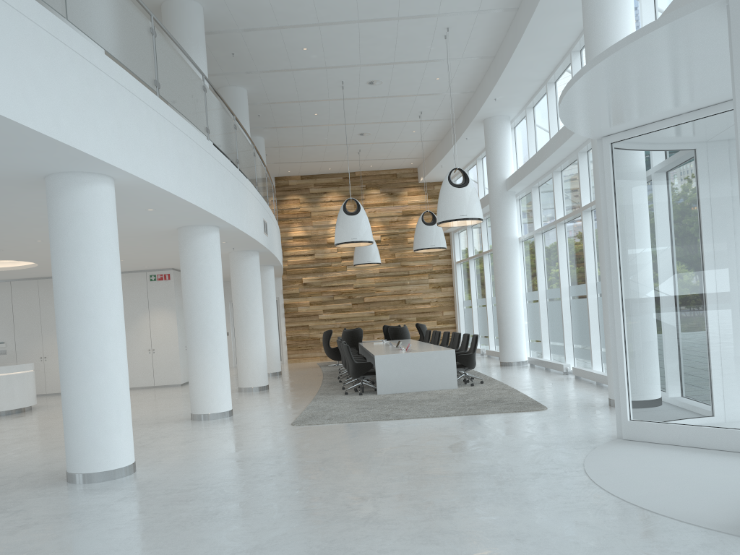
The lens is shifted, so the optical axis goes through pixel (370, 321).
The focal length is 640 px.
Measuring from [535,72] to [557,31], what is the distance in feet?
6.21

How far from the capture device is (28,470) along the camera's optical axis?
7207 millimetres

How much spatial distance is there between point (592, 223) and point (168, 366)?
433 inches

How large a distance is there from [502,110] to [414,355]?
7043 millimetres

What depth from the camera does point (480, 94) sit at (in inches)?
591

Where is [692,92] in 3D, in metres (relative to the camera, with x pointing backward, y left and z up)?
(-5.33, -2.68, 1.91)

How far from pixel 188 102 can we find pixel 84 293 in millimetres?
3575

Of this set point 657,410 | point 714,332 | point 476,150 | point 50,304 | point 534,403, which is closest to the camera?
point 714,332

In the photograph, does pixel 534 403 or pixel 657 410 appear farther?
pixel 534 403

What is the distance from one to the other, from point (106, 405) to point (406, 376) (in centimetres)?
634

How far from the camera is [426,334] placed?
18177 millimetres

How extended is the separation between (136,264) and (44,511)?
10.6 metres

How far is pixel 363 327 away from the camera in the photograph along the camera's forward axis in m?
23.1

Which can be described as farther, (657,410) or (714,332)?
(657,410)

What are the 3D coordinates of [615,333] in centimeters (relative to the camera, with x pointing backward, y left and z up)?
(-665, -255, -12)

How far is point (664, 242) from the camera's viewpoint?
6187mm

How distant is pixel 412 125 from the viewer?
58.6ft

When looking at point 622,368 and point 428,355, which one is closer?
point 622,368

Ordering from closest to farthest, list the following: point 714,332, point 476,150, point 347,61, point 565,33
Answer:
point 714,332 → point 565,33 → point 347,61 → point 476,150

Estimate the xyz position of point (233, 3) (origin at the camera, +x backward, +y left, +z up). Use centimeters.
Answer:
(-1044, 222, 518)

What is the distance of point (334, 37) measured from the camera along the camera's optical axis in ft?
39.2

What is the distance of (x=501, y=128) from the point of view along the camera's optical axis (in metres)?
15.7

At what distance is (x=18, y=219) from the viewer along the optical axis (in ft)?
28.3
